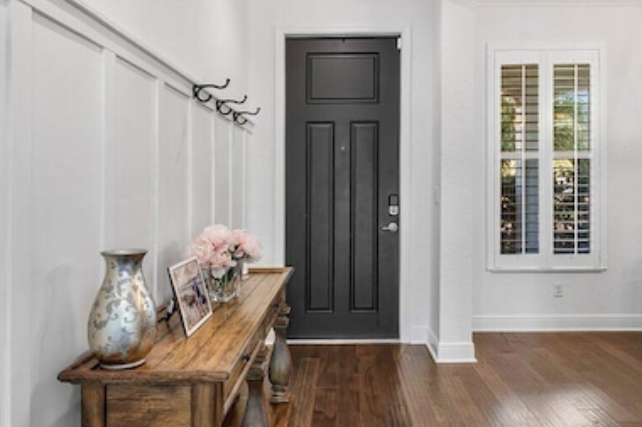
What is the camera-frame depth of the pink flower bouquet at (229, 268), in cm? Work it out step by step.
Opposite edges: (220, 224), (220, 303)
Real size across the line of sight: about 28.7 cm
Size in the image = 303 - 224 = 79 px
Focal length: about 540 px
Distance from the camera = focal length * real size / size in the image = 540 * 28.7 / 79 = 196.2 cm
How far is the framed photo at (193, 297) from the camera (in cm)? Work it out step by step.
Opposite edges: (180, 261), (198, 329)
Real size across the line of sight: about 20.5 cm
Size in the image = sqrt((198 - 180)^2 + (329 - 261)^2) = 70 px
Distance from the camera = focal length * real size / size in the image = 540 * 20.5 / 70 = 158.1 cm
